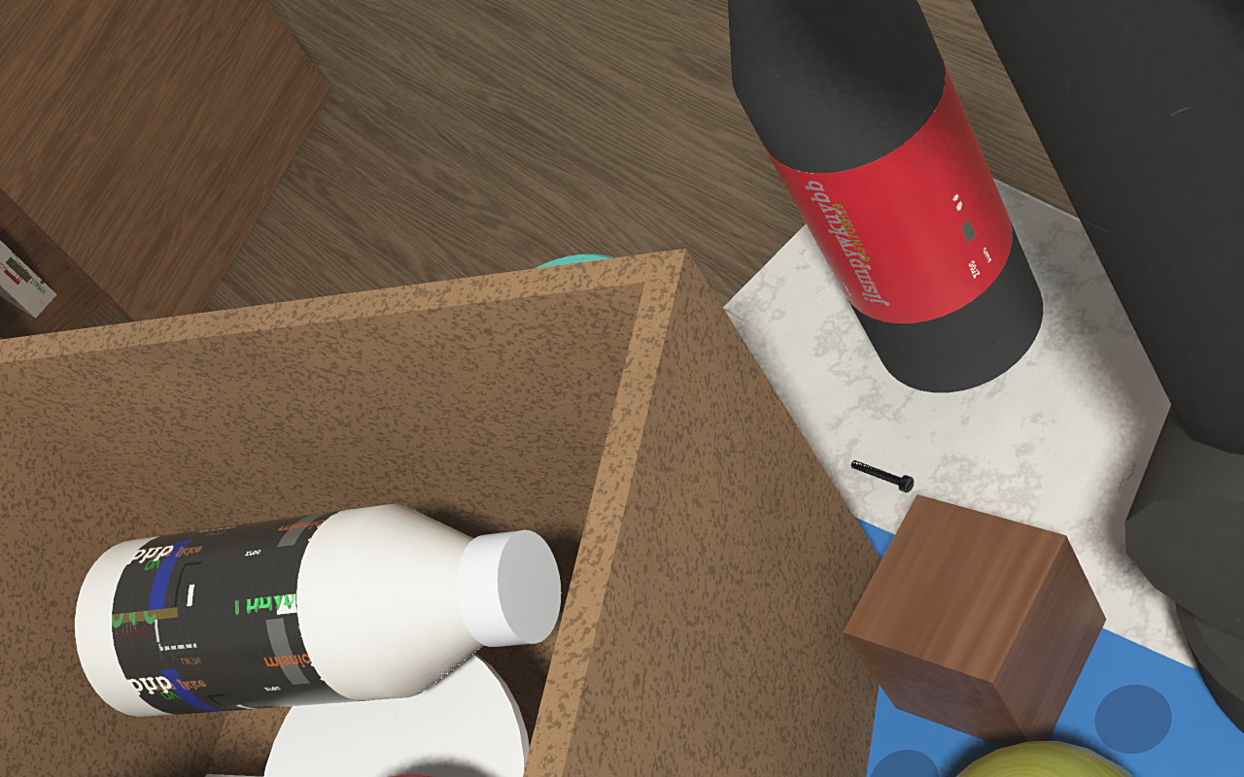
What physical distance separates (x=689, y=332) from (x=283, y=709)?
275 millimetres

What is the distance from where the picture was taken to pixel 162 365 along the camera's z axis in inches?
21.80

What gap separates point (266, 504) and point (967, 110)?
1260 millimetres

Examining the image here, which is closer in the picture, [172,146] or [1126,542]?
[1126,542]

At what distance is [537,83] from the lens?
2.068 meters

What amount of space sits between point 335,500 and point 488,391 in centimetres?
9.9

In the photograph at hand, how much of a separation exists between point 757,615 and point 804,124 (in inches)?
5.70

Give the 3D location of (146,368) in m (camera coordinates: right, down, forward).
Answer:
(-0.144, -0.006, 0.557)

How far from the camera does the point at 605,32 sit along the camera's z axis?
2.069 metres

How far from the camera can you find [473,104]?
6.875 ft

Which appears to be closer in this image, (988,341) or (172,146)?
(988,341)

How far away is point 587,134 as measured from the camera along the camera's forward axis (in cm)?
197.6

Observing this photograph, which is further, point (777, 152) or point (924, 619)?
point (777, 152)

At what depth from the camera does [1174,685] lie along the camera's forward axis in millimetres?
529

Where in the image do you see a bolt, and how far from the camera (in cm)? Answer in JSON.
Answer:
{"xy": [900, 482], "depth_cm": 60.9}

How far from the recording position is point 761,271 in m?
0.701

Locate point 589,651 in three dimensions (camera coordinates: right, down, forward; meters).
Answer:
(-0.007, 0.058, 0.408)

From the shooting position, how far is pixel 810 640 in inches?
20.58
